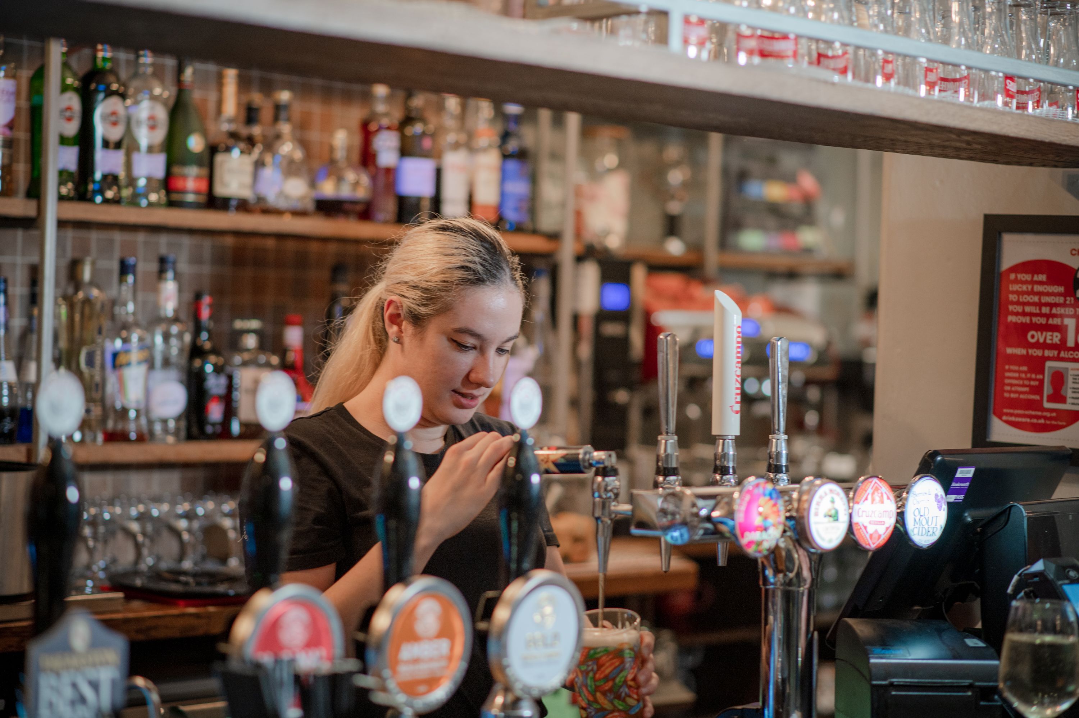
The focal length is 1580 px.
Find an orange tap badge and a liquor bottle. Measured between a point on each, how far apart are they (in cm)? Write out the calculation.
Orange tap badge: pixel (425, 644), depth ≈ 130.8 cm
Liquor bottle: pixel (126, 365), depth ≈ 260.6 cm
Offset across the image ≈ 63.0 cm
Depth offset = 260.6 - 130.8 = 129.8 cm
Distance = √(offset across the image² + depth offset²) = √(63.0² + 129.8²) = 144.3 cm
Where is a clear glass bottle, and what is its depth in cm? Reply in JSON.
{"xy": [167, 361], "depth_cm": 268.6}
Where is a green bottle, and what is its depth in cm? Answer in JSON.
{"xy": [66, 128], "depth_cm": 253.7}
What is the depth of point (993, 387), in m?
2.052
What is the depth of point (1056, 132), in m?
1.705
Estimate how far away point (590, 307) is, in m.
3.319
